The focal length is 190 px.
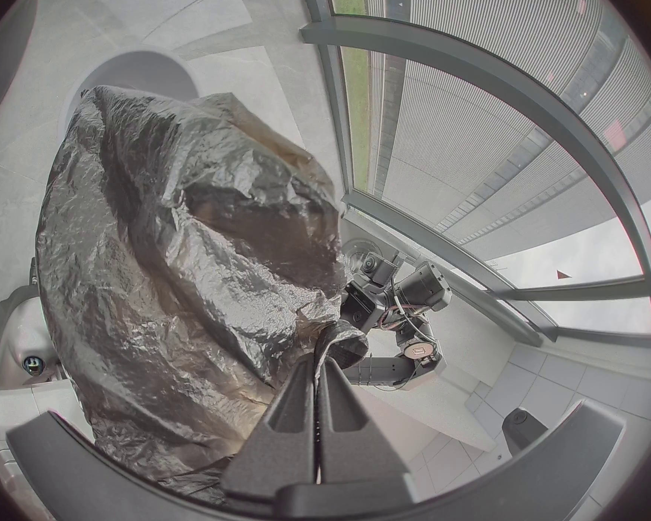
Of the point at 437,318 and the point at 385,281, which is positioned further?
the point at 437,318

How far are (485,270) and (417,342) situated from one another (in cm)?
188.5

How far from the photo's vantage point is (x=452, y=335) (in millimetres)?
1801

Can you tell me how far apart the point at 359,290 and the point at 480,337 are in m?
2.422

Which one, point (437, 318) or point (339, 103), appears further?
point (437, 318)

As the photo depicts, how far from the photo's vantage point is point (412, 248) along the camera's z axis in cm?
195.3

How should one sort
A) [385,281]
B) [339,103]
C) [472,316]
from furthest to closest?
[472,316], [339,103], [385,281]

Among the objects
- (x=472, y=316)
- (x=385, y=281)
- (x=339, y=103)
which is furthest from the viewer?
(x=472, y=316)

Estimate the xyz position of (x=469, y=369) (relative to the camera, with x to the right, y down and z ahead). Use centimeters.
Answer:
(157.4, 118.6, 166.5)

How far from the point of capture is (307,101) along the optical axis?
0.706 meters

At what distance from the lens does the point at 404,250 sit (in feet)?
6.420

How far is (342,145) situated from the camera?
3.768 ft

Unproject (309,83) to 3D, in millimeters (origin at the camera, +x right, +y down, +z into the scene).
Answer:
(-57, -754, 641)

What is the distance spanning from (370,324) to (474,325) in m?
2.356

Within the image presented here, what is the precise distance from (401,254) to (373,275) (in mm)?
1792

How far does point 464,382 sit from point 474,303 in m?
0.869

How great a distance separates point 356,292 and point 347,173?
1447 mm

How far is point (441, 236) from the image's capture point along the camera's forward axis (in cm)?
166.5

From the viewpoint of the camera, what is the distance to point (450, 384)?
5.431 feet

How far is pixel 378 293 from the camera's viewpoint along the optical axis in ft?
0.809

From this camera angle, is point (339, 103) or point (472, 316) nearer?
point (339, 103)

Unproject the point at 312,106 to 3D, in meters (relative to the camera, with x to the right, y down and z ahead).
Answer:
(-0.052, -0.719, 0.753)

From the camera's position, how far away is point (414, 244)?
72.09 inches
